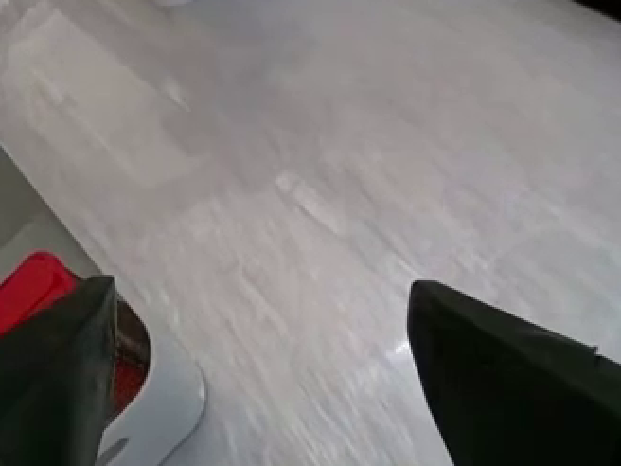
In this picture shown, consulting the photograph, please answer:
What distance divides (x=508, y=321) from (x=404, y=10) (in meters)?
0.339

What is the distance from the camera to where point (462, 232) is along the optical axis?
0.324m

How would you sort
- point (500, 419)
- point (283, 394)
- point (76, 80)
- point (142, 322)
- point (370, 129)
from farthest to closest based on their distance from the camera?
1. point (76, 80)
2. point (370, 129)
3. point (283, 394)
4. point (142, 322)
5. point (500, 419)

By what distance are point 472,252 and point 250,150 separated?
14.1cm

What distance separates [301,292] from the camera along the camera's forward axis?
328 millimetres

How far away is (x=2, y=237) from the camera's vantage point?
37.4cm

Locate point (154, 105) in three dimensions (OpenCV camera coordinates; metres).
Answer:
(-0.108, -0.088, 0.411)

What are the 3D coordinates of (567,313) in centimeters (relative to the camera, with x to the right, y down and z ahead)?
(11.1, 3.5, 29.6)

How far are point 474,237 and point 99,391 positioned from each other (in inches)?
10.07

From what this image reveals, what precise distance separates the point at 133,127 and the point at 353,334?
0.209 m

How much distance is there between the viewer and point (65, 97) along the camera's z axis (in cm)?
43.8

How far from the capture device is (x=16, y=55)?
47.5 centimetres

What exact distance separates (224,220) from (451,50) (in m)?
0.166

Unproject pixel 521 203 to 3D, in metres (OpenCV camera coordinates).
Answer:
(0.101, -0.015, 0.323)

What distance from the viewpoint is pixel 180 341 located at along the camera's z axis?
1.086 ft

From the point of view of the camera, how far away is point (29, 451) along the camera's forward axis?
0.065 metres

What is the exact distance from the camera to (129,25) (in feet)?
1.495

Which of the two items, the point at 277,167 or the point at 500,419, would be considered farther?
the point at 277,167

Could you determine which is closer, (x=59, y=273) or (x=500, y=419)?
(x=500, y=419)

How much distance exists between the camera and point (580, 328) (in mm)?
293

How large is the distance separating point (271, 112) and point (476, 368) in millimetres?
313

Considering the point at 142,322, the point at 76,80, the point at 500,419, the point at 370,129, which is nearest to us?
the point at 500,419

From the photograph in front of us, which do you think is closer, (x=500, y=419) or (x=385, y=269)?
(x=500, y=419)
